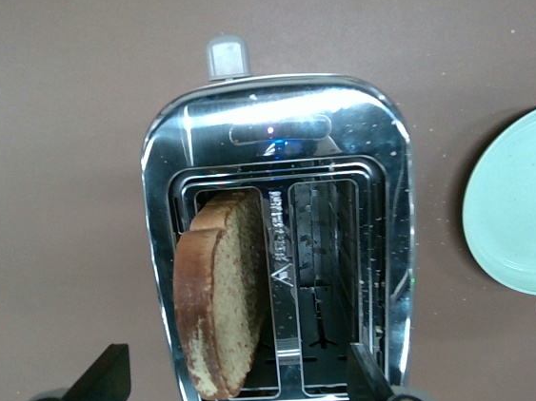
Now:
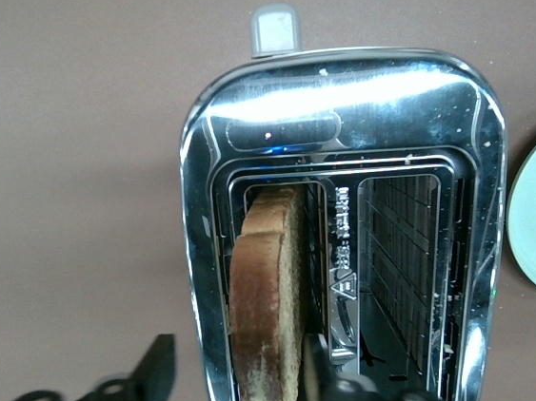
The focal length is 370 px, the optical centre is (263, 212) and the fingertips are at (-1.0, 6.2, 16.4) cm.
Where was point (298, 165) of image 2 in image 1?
[240, 173]
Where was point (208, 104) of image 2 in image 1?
[161, 123]
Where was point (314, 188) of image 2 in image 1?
[258, 192]
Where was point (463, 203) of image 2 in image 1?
[378, 203]
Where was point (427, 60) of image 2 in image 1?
[338, 85]
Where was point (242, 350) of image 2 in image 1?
[183, 323]
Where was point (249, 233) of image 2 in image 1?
[195, 230]
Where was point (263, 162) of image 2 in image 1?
[210, 171]
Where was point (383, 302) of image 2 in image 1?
[346, 294]
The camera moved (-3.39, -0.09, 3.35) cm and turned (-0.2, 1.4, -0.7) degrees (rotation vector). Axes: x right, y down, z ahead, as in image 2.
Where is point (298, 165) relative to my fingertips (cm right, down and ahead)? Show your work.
Match in image 1: (240, 173)
Lens distortion: small
Corrected for the turn = (240, 173) rotated by (0.2, -1.4, 0.7) degrees = (231, 171)
Shift in x = 231 − 298 = -67 px
Pixels from centre = 231 − 263 = -32 px
Depth = (focal length × move right − pixels from centre × move ahead) / shift = (370 × (-3.39) − (-32) × 3.35) / (-67) = (-1254.3 − (-107.2)) / (-67) = -1147.1 / (-67) = 17.1 cm
Right of the camera = (x − centre x) × depth / focal length = (298 − 263) × 17.1 / 370 = 1.6 cm
Down from the camera = (y − centre y) × depth / focal length = (165 − 212) × 17.1 / 370 = -2.2 cm
From the fingertips = (right, down, depth) − fingertips = (1.6, -2.2, 17.1) − (-1.0, 6.2, 16.4) = (2.6, -8.4, 0.7) cm
Would closing now pinch that exact spot? no
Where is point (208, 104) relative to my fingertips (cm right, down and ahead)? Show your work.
Match in image 1: (161, 123)
Lens distortion: small
Corrected for the turn = (161, 123) rotated by (0.2, -1.4, 0.7) degrees = (152, 120)
Shift in x = 152 − 208 = -56 px
Pixels from centre = 152 − 263 = -111 px
Depth = (focal length × move right − pixels from centre × move ahead) / shift = (370 × (-3.39) − (-111) × 3.35) / (-56) = (-1254.3 − (-371.85)) / (-56) = -882.45 / (-56) = 15.8 cm
Right of the camera = (x − centre x) × depth / focal length = (208 − 263) × 15.8 / 370 = -2.3 cm
Down from the camera = (y − centre y) × depth / focal length = (104 − 212) × 15.8 / 370 = -4.6 cm
From the fingertips = (right, down, depth) − fingertips = (-2.3, -4.6, 15.8) − (-1.0, 6.2, 16.4) = (-1.3, -10.8, -0.6) cm
Would closing now pinch that exact spot? no
